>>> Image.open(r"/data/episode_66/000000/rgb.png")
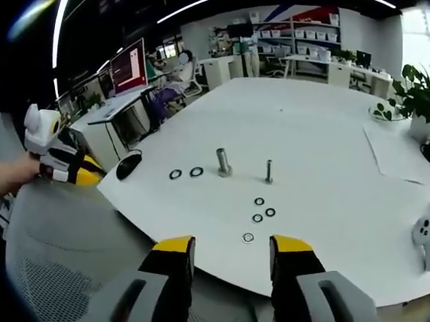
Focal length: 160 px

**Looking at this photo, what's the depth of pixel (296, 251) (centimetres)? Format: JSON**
{"result_cm": 7.5}

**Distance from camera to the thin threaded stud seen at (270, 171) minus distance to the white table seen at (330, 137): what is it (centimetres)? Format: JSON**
{"result_cm": -9.0}

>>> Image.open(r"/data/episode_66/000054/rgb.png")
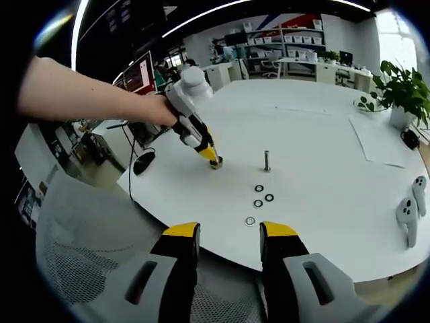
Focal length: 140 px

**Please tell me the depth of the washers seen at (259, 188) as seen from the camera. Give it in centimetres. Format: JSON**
{"result_cm": 30.2}

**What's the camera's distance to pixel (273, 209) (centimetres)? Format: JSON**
{"result_cm": 25.9}

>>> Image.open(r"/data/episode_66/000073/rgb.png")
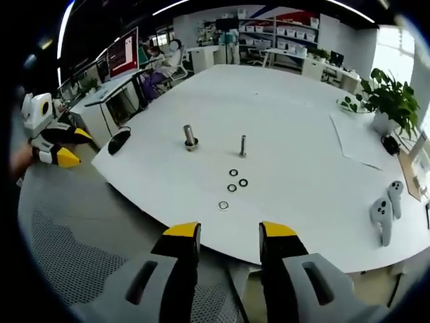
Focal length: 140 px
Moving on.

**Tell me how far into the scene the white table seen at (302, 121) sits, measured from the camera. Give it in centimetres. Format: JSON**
{"result_cm": 42.5}

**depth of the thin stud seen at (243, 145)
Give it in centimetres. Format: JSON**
{"result_cm": 31.4}

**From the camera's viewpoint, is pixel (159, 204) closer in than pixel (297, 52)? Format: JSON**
{"result": true}

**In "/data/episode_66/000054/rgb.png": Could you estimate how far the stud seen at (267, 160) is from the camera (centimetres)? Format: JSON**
{"result_cm": 30.9}

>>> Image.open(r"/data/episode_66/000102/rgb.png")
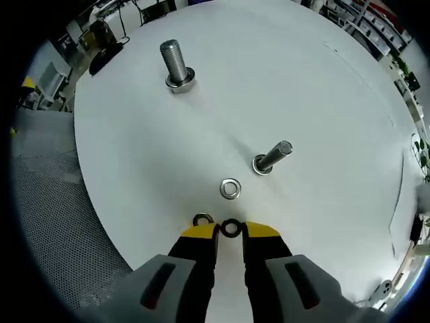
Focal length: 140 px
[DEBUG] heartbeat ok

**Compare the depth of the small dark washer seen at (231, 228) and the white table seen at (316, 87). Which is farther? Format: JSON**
{"result": "white table"}

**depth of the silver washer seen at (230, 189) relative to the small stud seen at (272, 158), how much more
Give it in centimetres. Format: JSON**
{"result_cm": 3.7}

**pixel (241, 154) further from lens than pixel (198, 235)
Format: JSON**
{"result": true}

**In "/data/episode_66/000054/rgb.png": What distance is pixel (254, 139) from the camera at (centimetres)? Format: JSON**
{"result_cm": 43.4}

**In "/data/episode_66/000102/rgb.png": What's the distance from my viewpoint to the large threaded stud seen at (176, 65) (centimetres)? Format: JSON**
{"result_cm": 11.5}

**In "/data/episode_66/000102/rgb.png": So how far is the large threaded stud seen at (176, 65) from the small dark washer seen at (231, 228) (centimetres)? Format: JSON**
{"result_cm": 16.9}

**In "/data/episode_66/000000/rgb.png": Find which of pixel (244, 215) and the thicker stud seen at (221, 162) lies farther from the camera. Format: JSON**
{"result": "thicker stud seen at (221, 162)"}

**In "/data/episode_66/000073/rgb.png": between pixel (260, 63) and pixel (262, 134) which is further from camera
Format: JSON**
{"result": "pixel (260, 63)"}

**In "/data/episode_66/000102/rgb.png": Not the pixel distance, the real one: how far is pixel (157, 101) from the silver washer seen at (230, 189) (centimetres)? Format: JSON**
{"result_cm": 13.6}

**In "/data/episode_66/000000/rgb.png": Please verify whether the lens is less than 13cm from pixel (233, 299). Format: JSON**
{"result": false}

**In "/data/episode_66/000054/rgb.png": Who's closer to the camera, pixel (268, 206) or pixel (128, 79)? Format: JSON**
{"result": "pixel (268, 206)"}

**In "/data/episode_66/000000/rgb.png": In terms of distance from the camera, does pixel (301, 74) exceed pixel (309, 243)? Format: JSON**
{"result": true}

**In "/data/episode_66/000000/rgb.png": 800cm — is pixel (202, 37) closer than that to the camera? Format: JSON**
{"result": true}

